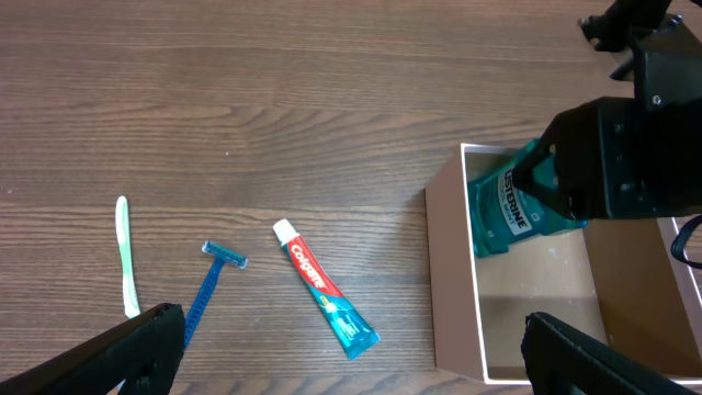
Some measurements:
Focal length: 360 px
Q1. I'm teleoperating. How do I nudge the gripper in its own frame to get to the red-and-teal toothpaste tube? No need to be exact.
A1. right by 0.00 m, down by 0.18 m and forward by 0.17 m

Q2. fingertips—the blue razor distance? No need to be exact.
A2. about 0.26 m

Q3. Quick one: fingertip distance to the bottle? No need to be exact.
A3. about 0.24 m

Q4. how far is the green-and-white toothbrush away from the gripper tips
No need to be exact.
A4. about 0.31 m

